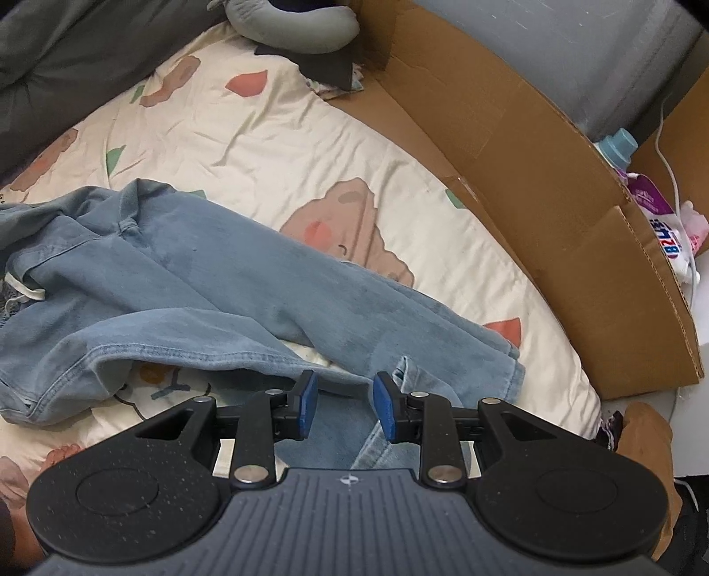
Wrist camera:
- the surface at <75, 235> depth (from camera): 0.33 m
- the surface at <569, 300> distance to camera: 0.41 m
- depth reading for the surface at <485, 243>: 0.47 m
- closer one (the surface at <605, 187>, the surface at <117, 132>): The surface at <605, 187>
